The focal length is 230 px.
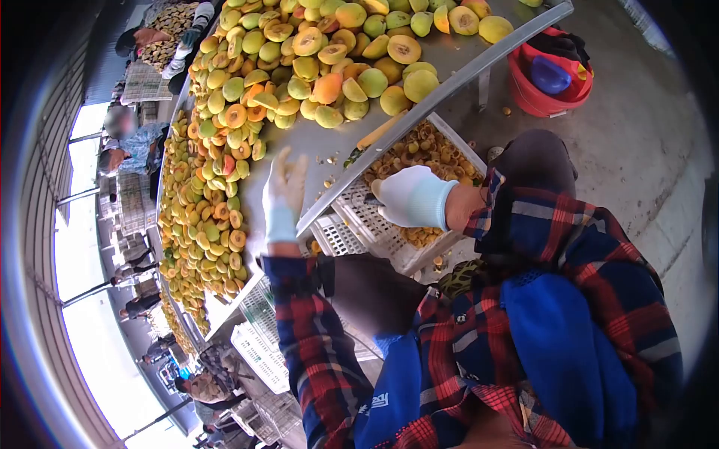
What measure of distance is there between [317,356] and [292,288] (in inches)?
4.27

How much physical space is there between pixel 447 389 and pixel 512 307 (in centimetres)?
10.4

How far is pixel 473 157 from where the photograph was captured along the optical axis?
444 millimetres

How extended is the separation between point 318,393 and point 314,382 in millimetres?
18

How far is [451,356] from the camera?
0.620ft

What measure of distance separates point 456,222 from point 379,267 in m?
0.270

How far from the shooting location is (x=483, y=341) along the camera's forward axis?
0.623ft

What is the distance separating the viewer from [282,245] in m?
0.322

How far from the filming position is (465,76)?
26.4 centimetres

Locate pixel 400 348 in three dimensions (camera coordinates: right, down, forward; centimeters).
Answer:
(4.1, 15.7, 27.6)

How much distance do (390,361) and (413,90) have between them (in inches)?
15.66

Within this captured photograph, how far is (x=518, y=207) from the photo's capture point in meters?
0.212

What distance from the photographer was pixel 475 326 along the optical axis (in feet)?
0.723

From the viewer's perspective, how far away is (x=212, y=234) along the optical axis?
66.0 centimetres

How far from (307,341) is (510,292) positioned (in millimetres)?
284

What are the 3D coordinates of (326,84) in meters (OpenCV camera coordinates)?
(-0.076, -0.254, 0.337)

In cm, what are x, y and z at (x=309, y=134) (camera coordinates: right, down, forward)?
(-13.5, -21.6, 47.2)

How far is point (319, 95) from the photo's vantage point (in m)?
0.360
